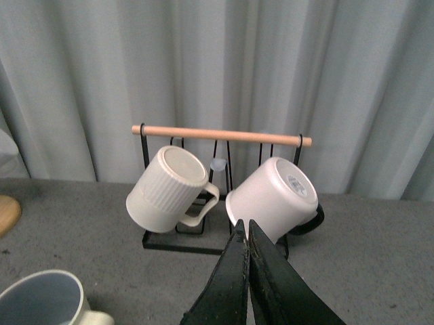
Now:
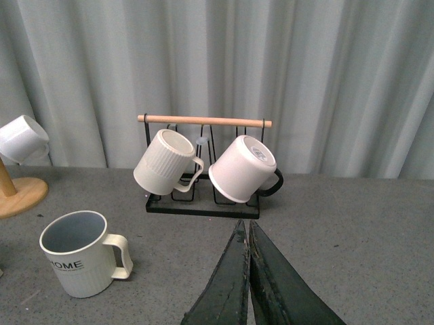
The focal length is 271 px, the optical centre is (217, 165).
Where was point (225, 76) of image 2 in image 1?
[244, 72]
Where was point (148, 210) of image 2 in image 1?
[145, 246]
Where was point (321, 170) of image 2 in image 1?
[353, 188]
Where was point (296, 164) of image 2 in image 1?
[327, 181]
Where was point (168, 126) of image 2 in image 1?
[172, 140]
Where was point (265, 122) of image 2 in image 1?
[303, 139]
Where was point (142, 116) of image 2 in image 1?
[137, 127]
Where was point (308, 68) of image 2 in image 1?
[353, 65]
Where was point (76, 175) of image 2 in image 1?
[59, 191]
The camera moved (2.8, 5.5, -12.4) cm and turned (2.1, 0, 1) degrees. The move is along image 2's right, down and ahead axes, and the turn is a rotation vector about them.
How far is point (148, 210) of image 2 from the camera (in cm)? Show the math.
Match in image 1: (145, 246)
Lens distortion: small
Corrected for the turn = (145, 246) rotated by (-2.1, 0, -1) degrees = (146, 258)
Shift in y = 258 − 210 = 48 px
Pixels from centre = 258 − 165 = 93 px
Depth = (focal length × move down − pixels from centre × move ahead) / shift = (271 × 5.5 − 93 × (-12.4)) / 48 = (1490.5 − (-1153.2)) / 48 = 2643.7 / 48 = 55.1 cm
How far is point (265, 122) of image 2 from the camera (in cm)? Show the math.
Match in image 1: (303, 139)
Lens distortion: small
Corrected for the turn = (303, 139) rotated by (-2.1, 0, -1) degrees = (302, 148)
Shift in x = 302 − 265 = 37 px
Pixels from centre = 302 − 217 = 85 px
Depth = (focal length × move right − pixels from centre × move ahead) / shift = (271 × 2.8 − 85 × (-12.4)) / 37 = (758.8 − (-1054)) / 37 = 1812.8 / 37 = 49.0 cm
